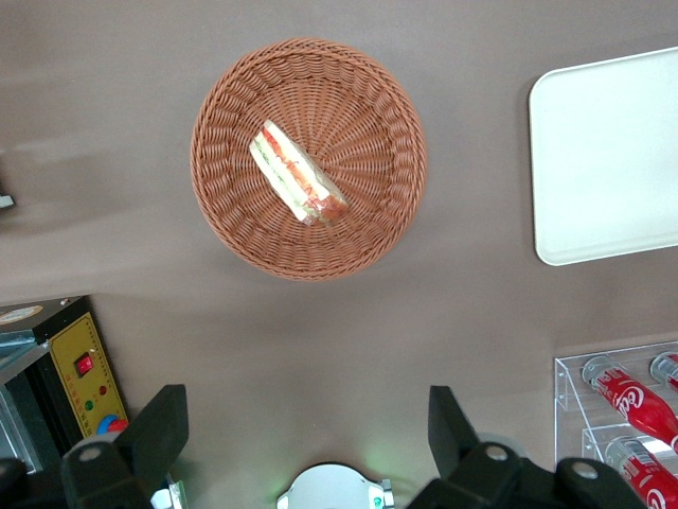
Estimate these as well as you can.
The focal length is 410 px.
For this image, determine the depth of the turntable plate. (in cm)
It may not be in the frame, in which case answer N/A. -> N/A
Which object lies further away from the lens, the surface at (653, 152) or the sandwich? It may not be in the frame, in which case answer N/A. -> the surface at (653, 152)
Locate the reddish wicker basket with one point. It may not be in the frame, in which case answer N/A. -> (228, 202)
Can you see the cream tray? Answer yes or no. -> yes
